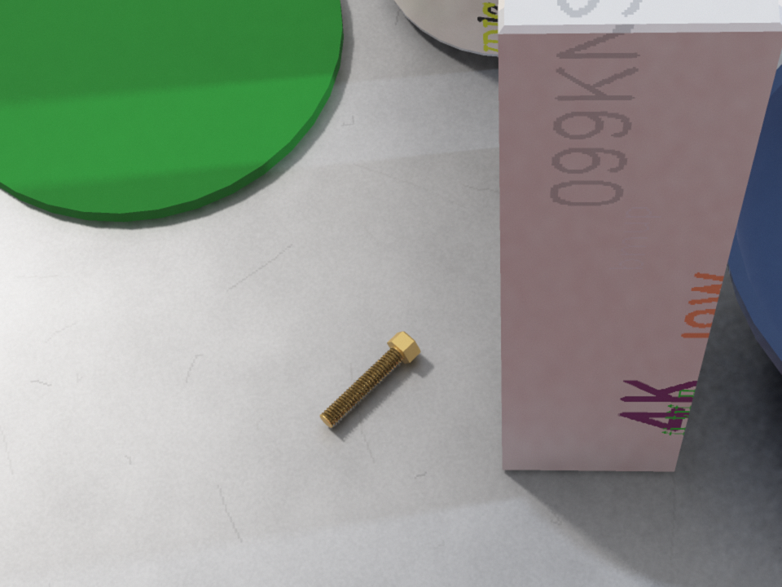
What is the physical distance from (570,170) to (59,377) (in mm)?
166

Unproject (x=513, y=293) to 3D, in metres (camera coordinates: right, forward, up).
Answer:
(0.021, 0.270, 0.000)

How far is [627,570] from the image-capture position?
13.09 inches

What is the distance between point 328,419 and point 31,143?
104mm

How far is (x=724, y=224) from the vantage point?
248 mm

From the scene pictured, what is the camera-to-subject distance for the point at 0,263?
0.376 meters

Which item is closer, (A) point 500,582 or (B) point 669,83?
(B) point 669,83

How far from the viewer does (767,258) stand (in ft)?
1.131

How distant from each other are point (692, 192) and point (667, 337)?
49 millimetres

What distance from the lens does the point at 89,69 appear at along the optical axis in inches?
15.57

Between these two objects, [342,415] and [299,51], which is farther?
[299,51]

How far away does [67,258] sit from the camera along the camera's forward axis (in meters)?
0.376

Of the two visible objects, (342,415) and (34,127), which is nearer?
(342,415)

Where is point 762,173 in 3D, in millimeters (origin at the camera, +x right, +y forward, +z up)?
(80, 343, 26)

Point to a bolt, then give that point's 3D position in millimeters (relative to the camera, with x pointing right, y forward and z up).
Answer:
[372, 377], at (-4, 352, -18)

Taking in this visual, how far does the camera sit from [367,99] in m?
0.391

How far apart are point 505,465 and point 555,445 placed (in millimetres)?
16

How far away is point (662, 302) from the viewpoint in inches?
10.70
